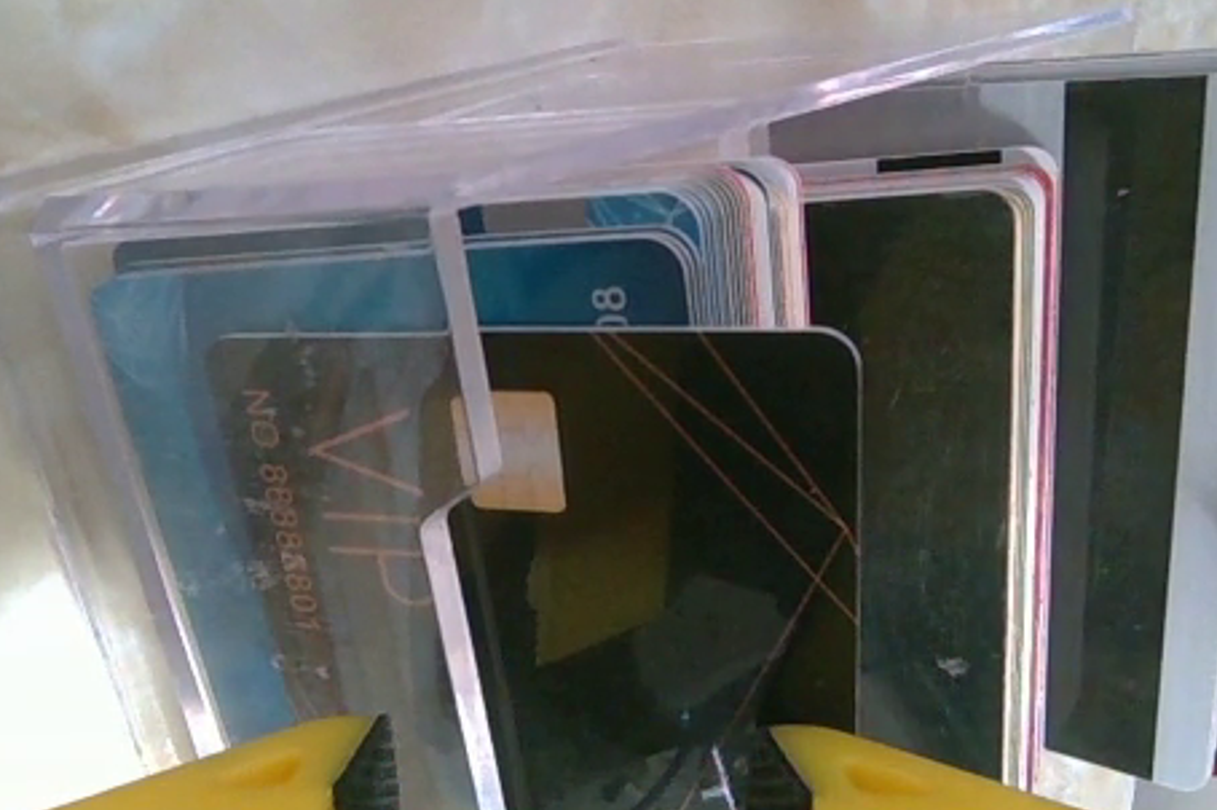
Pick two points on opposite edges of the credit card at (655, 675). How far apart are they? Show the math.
Real span ≈ 3.2 cm
Opposite edges: (481, 675), (853, 675)
Apparent span = 853 - 481 = 372 px
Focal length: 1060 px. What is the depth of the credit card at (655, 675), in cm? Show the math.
Depth = focal length * real span / apparent span = 1060 * 3.2 / 372 = 9.1 cm
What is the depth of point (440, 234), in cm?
7.8
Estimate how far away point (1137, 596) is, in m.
0.133
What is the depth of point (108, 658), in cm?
11.1
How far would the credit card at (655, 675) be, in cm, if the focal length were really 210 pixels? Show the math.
Depth = focal length * real span / apparent span = 210 * 3.2 / 372 = 1.8 cm
